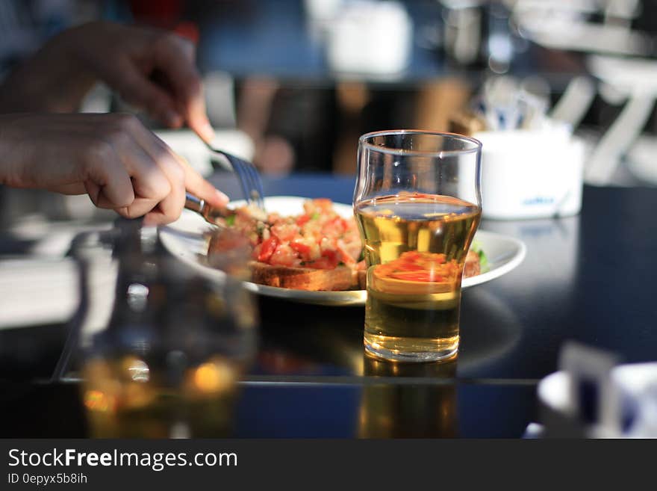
Prompt: Across, is the glass of beer at pixel 414,238 bigger than 4 centimeters? True or false?
Response: true

Prompt: Using depth, how far is the toasted bread slice at pixel 303,277 from the silver fork at pixel 244,177 in centimetres? Tell me briefly.
Response: approx 21.0 centimeters

Prompt: Tell which of the white plate at pixel 195,249 and the glass of beer at pixel 414,238 is physically bigger. Tell me briefly.
Response: The white plate, I'd say.

